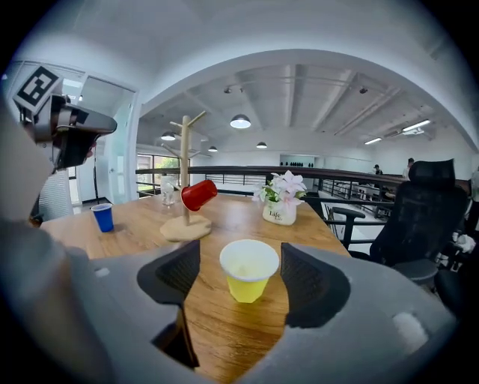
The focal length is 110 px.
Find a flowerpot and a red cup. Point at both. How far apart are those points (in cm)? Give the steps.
Flowerpot: at (281, 214), depth ≈ 36.5 cm
Red cup: at (195, 196), depth ≈ 26.4 cm
Difference across the image ≈ 26.0 cm
Depth difference = 36.5 - 26.4 = 10.1 cm
Total distance = √(difference across the image² + depth difference²) = √(26.0² + 10.1²) = 27.9 cm
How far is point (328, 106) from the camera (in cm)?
289.4
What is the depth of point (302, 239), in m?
0.279
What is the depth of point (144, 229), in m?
0.275
